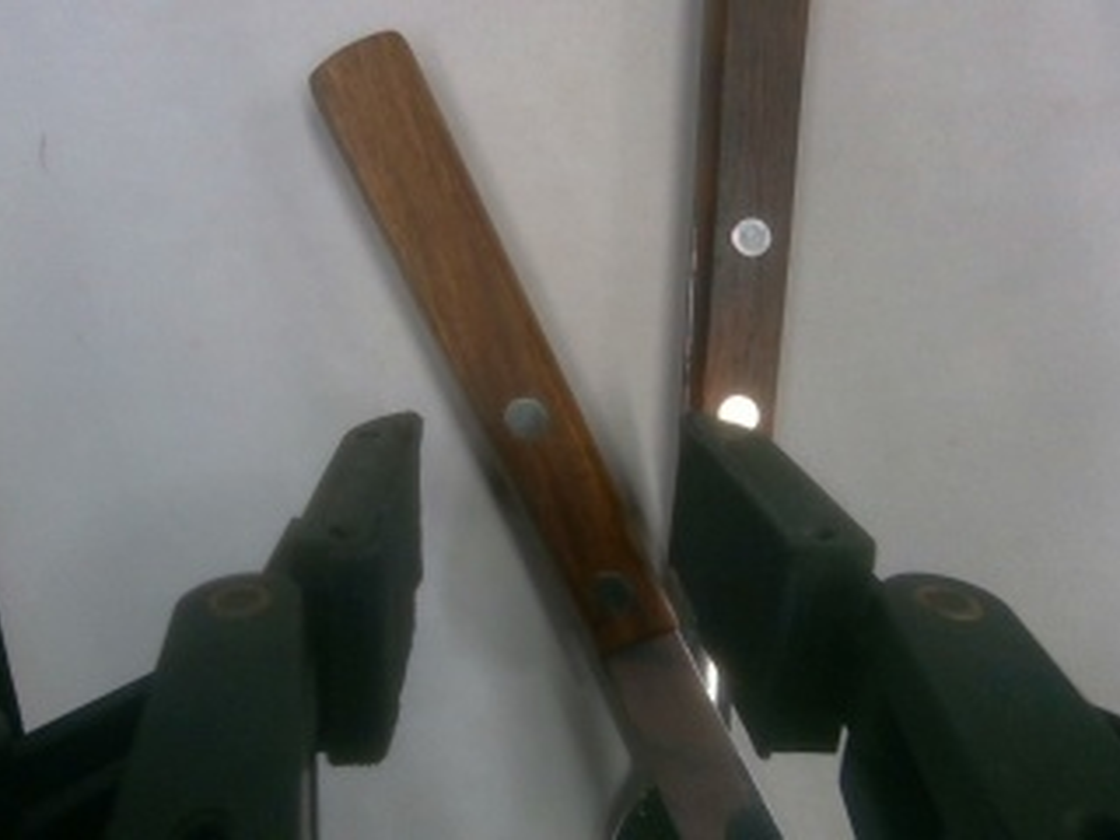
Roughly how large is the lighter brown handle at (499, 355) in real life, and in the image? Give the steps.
Physical size ~ 9.2 cm
Opposite edges: (350, 46), (637, 638)
Size in the image = sqrt((637 - 350)**2 + (638 - 46)**2) = 658 px
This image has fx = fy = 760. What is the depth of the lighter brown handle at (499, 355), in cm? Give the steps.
Distance = focal length * physical size / size in the image = 760 * 9.2 / 658 = 10.6 cm
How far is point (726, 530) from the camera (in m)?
0.081
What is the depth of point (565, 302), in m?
0.123
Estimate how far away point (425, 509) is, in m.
0.120
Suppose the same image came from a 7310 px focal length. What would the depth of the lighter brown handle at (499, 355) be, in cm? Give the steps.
Distance = focal length * physical size / size in the image = 7310 * 9.2 / 658 = 102.2 cm
